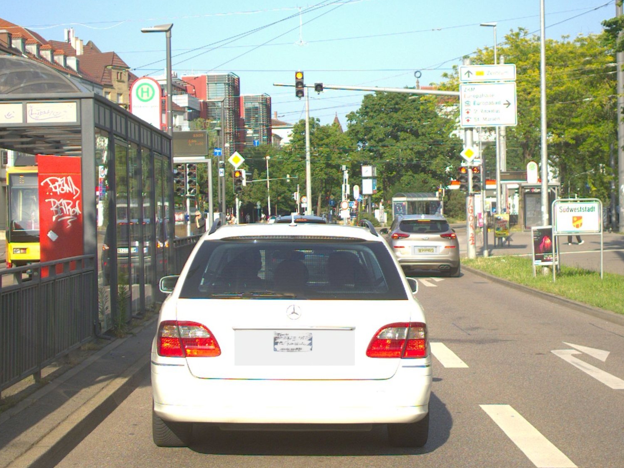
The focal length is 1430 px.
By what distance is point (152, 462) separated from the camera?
908cm

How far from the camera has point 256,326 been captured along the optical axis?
26.8 feet

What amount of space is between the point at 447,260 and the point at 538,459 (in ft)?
89.2

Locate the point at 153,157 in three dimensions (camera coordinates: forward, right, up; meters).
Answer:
(18.76, -2.08, 0.99)

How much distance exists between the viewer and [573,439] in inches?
392

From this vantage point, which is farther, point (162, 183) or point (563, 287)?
point (563, 287)

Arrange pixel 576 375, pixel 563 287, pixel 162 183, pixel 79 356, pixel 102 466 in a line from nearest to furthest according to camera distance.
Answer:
1. pixel 102 466
2. pixel 79 356
3. pixel 576 375
4. pixel 162 183
5. pixel 563 287

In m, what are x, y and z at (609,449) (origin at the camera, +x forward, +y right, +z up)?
(9.70, 2.01, -1.45)

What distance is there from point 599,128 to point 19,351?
6809 centimetres

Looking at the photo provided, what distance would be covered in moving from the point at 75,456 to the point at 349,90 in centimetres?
3677

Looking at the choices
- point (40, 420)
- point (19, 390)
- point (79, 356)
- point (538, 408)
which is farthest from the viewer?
point (79, 356)

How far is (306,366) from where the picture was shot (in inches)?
330

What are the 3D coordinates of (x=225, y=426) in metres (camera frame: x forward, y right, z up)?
(8.18, -0.49, -1.09)

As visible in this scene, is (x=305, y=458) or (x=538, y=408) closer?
(x=305, y=458)

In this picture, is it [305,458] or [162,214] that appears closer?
[305,458]

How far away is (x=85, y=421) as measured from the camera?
389 inches

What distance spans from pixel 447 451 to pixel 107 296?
6.12 metres

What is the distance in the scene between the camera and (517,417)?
1106 centimetres

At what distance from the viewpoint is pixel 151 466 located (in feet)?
28.9

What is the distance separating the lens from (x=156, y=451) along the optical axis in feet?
30.2

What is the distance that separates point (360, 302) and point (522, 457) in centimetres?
184

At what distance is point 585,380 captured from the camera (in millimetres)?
13699

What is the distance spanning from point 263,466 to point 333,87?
36.6 m
